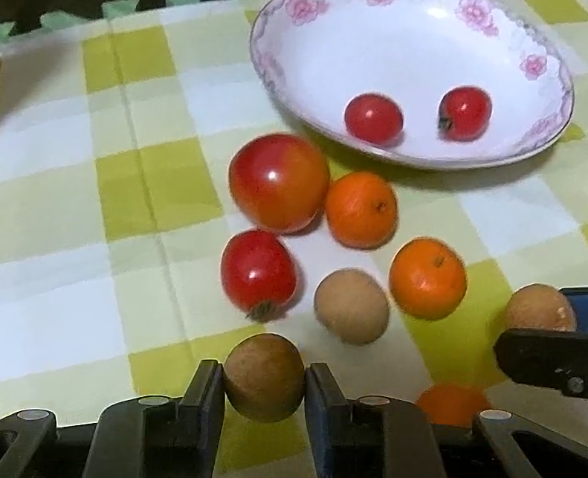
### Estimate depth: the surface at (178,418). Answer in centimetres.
10.9 centimetres

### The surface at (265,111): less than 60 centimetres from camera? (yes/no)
Yes

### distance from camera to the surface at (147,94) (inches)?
12.0 inches

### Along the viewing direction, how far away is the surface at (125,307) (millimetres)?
221 millimetres

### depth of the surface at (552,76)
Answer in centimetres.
29.3 centimetres

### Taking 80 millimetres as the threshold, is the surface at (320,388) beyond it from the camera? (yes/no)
Yes

